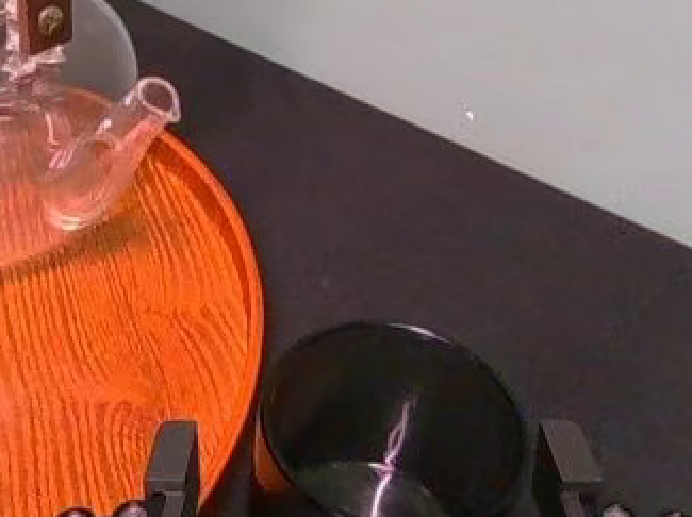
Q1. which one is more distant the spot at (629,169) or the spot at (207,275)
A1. the spot at (629,169)

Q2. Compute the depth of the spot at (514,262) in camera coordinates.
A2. 35.4 cm

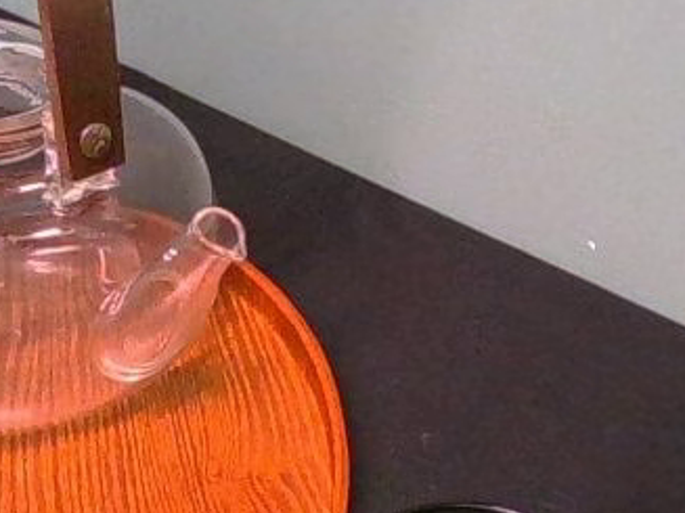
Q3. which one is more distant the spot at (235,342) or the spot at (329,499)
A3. the spot at (235,342)

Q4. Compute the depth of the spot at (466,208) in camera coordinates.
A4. 41.5 cm

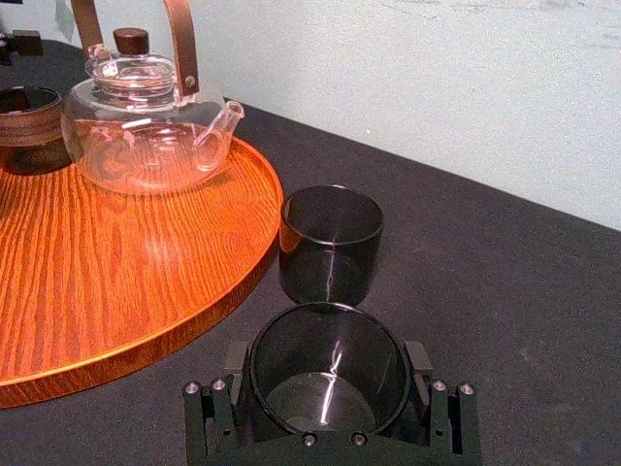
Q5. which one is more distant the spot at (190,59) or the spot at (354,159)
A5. the spot at (354,159)

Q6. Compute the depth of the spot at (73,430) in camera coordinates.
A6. 18.1 cm

